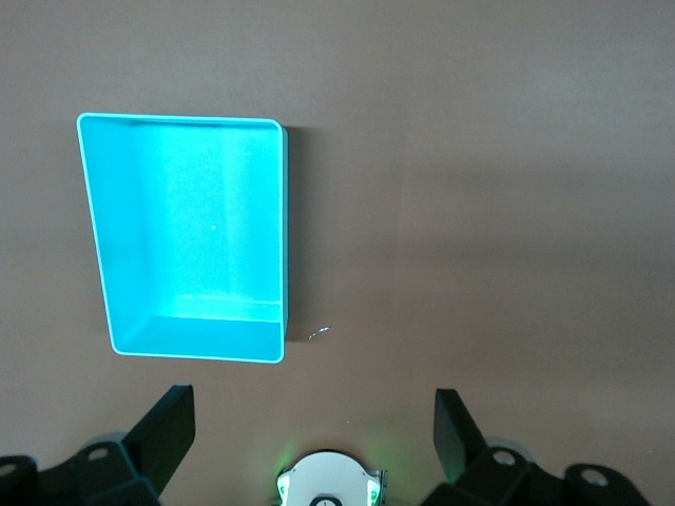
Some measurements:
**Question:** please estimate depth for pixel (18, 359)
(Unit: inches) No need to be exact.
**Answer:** The depth of pixel (18, 359) is 27 inches.

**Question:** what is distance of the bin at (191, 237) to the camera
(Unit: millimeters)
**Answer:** Looking through the camera, the bin at (191, 237) is about 617 millimeters away.

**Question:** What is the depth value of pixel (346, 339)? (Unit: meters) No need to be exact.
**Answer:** Along the camera's viewing axis, pixel (346, 339) is 0.67 meters out.

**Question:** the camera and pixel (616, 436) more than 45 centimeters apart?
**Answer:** yep

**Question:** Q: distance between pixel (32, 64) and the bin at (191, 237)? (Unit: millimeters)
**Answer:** The distance from pixel (32, 64) to the bin at (191, 237) is 307 millimeters.

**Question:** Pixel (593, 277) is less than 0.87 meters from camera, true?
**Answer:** yep

